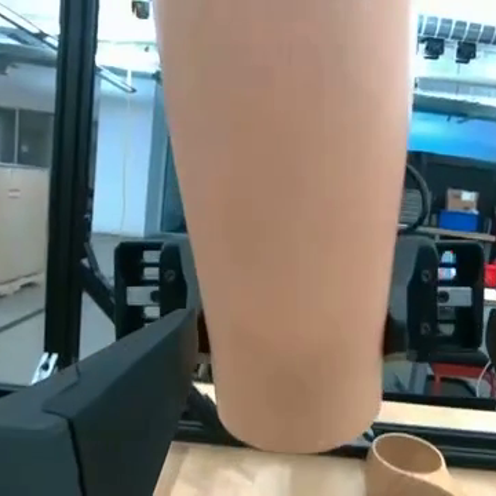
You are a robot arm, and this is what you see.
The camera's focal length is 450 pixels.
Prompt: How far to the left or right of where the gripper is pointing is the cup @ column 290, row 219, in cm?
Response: 1.3 centimeters to the left

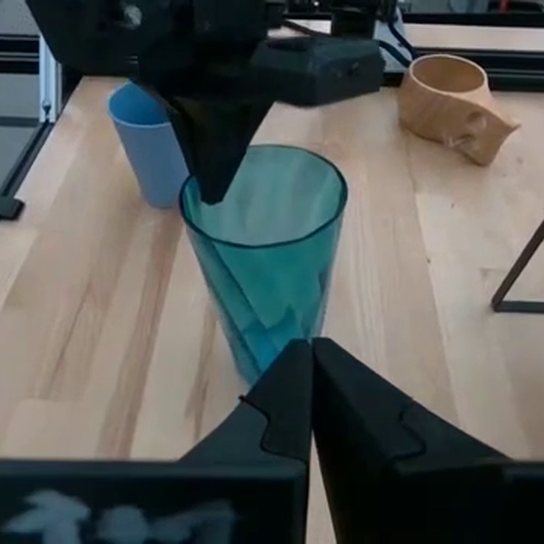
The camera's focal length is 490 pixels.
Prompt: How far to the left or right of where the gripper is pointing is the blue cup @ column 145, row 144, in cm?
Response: 11.1 centimeters to the left

